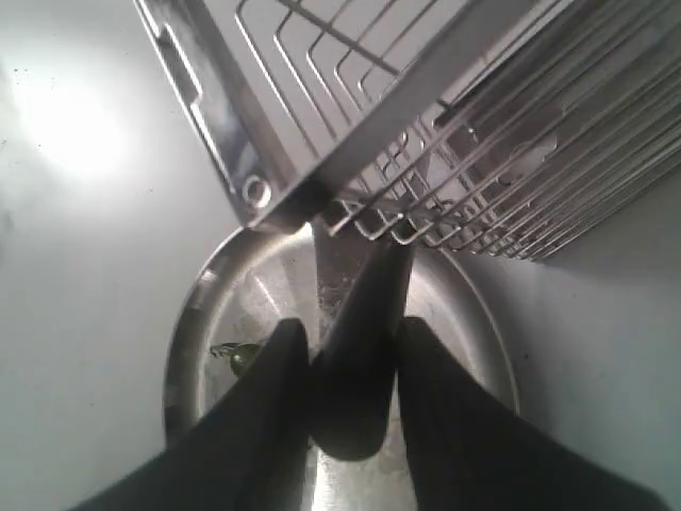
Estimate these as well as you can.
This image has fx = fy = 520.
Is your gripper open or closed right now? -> My gripper is closed around a dark object.
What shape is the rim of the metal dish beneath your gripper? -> The rim of the dish is round.
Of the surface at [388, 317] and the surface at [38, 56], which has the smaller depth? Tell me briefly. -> That would be the surface at [388, 317].
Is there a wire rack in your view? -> Yes, there is a metal wire rack in view.
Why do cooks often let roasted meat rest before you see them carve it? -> Resting helps the meat keep its juices when it is cut.
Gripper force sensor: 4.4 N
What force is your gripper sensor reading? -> 4.4 N
